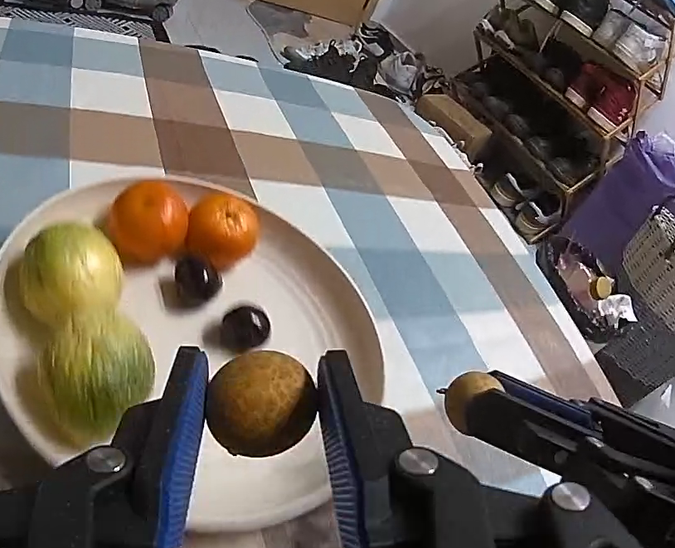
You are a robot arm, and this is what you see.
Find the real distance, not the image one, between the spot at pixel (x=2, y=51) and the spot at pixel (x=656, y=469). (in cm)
62.3 cm
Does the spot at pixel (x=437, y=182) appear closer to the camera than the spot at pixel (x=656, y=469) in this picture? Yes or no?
No
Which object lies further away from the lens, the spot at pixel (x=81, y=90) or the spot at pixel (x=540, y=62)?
The spot at pixel (x=540, y=62)
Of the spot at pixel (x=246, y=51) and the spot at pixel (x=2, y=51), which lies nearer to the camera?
The spot at pixel (x=2, y=51)
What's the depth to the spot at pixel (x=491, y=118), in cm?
210.1 cm
